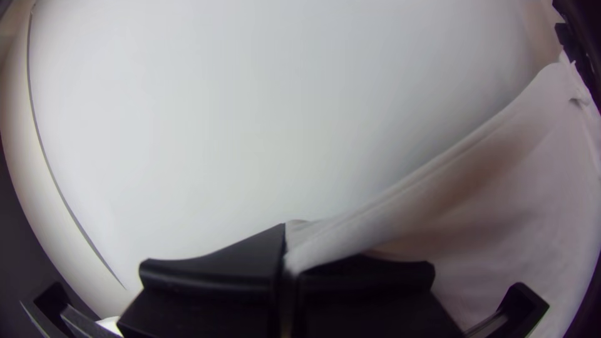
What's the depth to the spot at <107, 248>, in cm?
43.9 centimetres
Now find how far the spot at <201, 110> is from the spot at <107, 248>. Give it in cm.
49.9 centimetres
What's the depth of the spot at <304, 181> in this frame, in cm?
39.1 centimetres
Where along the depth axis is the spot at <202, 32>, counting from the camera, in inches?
12.0 inches
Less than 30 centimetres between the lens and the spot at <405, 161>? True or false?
false
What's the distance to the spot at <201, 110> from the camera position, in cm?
34.9 centimetres
